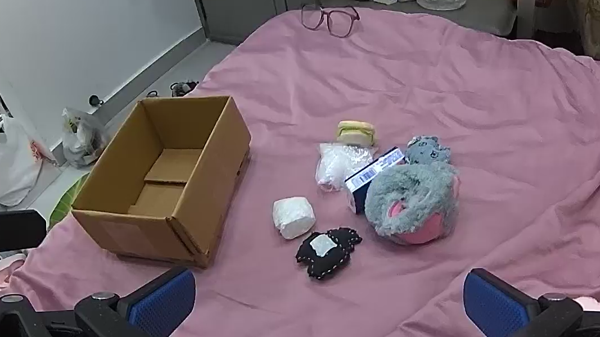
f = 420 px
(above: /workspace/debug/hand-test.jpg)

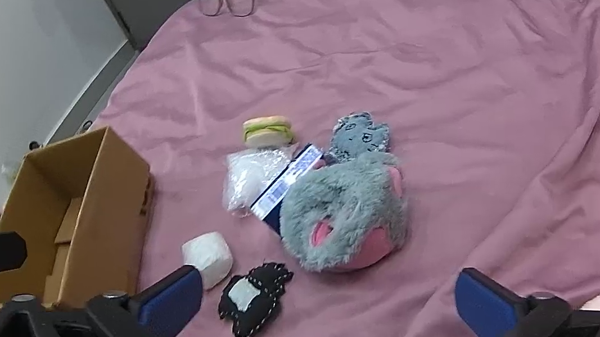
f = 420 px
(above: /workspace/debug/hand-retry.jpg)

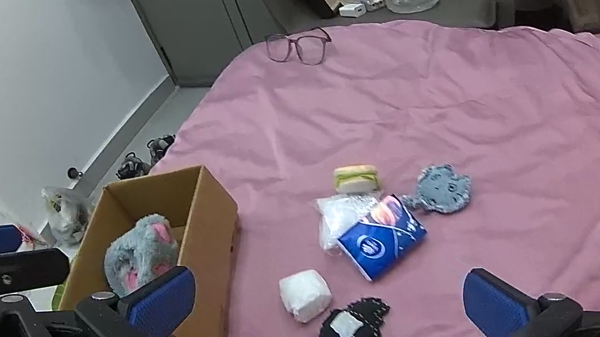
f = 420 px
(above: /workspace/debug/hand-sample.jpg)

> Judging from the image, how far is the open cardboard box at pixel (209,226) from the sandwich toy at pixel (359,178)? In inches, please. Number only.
6.5
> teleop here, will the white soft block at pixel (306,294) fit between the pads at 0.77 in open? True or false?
False.
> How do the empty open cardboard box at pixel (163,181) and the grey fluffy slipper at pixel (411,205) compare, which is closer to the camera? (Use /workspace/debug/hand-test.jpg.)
grey fluffy slipper
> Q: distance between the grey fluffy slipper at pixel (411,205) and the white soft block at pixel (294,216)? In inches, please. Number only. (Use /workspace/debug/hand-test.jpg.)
5.2
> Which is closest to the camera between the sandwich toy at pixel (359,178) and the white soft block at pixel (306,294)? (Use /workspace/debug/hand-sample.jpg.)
white soft block
